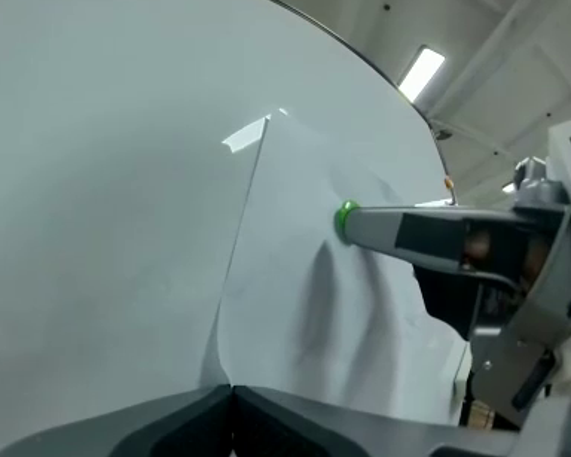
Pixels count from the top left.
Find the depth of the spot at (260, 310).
Roughly 12.2 centimetres.
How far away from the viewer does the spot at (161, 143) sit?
Roughly 11.4 centimetres.
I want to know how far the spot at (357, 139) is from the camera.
Roughly 25.1 centimetres.
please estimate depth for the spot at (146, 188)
Roughly 10.1 centimetres.
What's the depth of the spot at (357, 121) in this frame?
Roughly 27.1 centimetres.
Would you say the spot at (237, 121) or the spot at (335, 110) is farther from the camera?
The spot at (335, 110).
